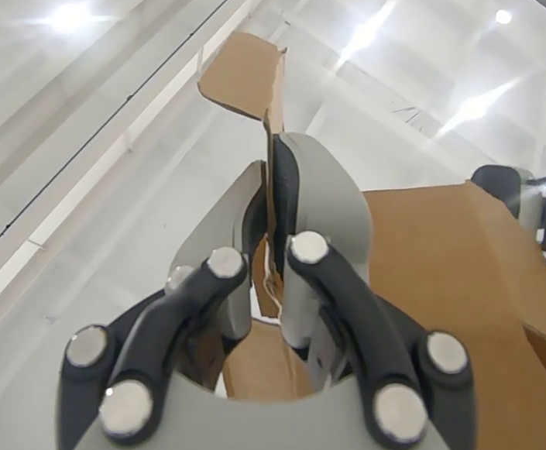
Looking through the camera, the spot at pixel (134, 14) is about 3.98 meters away.
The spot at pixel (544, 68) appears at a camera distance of 5.11 meters.
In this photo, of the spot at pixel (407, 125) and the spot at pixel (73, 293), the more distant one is the spot at pixel (407, 125).
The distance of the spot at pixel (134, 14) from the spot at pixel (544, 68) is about 5.73 meters.
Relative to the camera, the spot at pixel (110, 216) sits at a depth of 3.99 meters.
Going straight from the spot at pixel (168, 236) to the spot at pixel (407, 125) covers 3.28 meters.
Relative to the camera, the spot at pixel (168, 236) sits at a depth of 4.07 meters.
